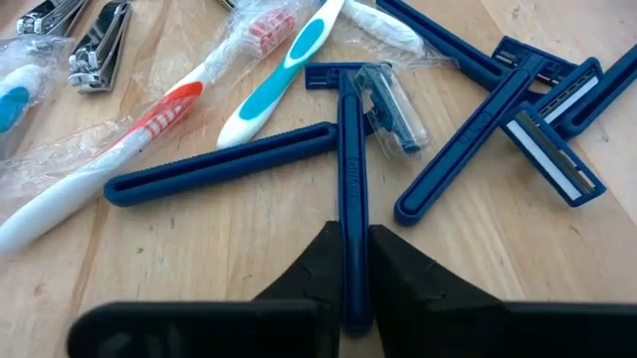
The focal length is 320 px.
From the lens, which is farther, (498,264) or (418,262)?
(498,264)

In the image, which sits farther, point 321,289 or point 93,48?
point 93,48

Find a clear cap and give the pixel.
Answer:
(391, 112)

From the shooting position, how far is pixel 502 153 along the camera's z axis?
0.113 m

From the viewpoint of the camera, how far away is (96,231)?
0.099 metres

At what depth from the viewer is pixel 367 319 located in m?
0.084

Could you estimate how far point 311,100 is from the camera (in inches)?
4.90

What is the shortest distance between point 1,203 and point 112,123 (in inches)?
1.63

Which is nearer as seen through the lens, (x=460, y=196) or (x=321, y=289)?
(x=321, y=289)

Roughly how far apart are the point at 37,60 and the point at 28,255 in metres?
0.085

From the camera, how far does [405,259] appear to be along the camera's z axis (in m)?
0.076

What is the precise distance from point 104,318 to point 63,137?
0.358 ft

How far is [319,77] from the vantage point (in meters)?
0.126

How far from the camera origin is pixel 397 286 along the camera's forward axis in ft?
0.227

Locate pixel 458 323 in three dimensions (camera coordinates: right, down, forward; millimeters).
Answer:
(19, 20, 45)

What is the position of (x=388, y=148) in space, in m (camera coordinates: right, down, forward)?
(0.024, -0.011, 0.111)

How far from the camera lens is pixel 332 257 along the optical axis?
0.078 meters
